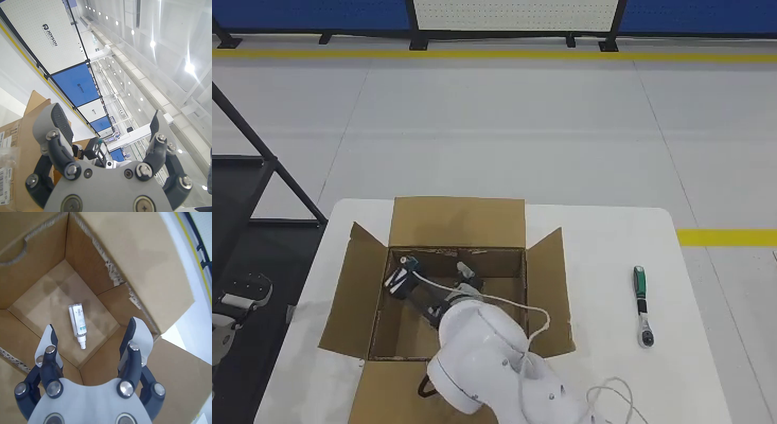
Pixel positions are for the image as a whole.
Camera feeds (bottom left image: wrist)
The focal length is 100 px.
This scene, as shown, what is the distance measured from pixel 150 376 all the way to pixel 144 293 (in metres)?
0.159

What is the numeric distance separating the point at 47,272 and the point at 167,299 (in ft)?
1.026

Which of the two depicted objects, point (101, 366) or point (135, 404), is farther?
point (101, 366)

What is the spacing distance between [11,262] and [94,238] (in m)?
0.138

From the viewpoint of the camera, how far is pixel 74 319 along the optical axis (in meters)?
0.269

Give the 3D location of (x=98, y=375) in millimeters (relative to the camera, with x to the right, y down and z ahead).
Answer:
(-20, 156, 258)

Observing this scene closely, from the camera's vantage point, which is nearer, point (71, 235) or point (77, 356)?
point (71, 235)

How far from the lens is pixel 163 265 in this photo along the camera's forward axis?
7.98 inches

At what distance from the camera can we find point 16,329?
0.193 meters

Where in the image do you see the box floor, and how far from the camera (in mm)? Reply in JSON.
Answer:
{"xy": [49, 296], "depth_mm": 264}

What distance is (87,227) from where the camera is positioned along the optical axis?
150mm

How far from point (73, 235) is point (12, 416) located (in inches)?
12.57

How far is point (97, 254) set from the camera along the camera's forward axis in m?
0.173

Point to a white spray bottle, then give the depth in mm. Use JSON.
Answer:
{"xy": [79, 325], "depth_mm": 271}

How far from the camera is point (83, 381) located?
271 millimetres

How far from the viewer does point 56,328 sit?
28.1 centimetres

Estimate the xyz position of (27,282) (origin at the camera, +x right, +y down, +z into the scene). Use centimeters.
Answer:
(-18.7, -8.3, 20.6)

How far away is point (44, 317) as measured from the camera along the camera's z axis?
0.866ft

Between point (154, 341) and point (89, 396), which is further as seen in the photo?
point (154, 341)
